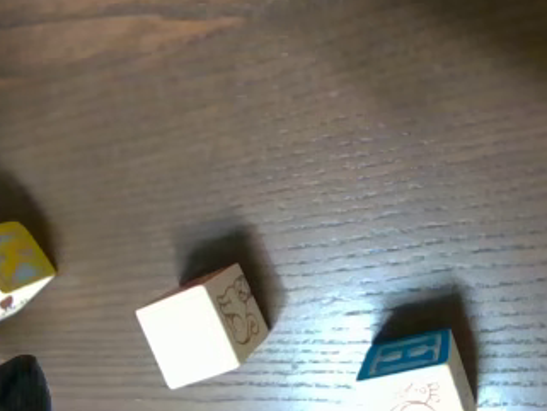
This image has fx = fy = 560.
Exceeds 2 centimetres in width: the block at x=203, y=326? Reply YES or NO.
YES
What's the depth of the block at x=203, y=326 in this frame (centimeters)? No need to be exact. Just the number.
18
